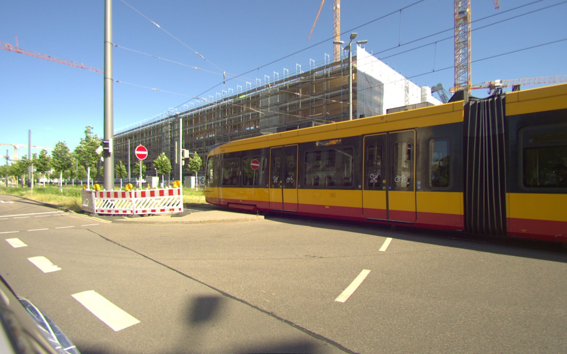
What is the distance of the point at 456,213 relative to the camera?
22.9 ft

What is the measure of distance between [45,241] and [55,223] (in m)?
4.09

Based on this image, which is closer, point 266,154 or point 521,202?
point 521,202

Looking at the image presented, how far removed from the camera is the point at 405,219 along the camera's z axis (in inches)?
305

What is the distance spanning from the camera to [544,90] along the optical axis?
5817mm

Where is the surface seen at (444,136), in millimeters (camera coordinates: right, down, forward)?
(4018, -944, 7181)

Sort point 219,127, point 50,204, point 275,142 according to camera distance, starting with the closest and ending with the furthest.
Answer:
point 275,142 < point 50,204 < point 219,127

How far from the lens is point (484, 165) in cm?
651

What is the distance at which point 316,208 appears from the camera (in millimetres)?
9889

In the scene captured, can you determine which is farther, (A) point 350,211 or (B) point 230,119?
(B) point 230,119

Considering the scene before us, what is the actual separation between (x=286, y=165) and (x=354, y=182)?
2.94 m

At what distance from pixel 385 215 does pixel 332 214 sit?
5.86ft

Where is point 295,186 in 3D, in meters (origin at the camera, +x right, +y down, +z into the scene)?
(0.58, 0.36, 10.42)

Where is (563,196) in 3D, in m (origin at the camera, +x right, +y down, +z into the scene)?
(5.36, 0.38, 5.55)

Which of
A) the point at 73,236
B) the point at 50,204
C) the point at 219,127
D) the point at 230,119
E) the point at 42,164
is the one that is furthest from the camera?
the point at 219,127

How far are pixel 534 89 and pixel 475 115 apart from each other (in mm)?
1079

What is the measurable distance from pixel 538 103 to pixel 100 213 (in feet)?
48.3

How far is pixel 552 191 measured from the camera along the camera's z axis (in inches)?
223

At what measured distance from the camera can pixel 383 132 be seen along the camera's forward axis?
8.19 meters

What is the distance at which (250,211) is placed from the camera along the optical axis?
13.2 metres

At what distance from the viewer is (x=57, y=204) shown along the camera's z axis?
17524 millimetres

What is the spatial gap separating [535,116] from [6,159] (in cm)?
10186

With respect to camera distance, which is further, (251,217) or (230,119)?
(230,119)
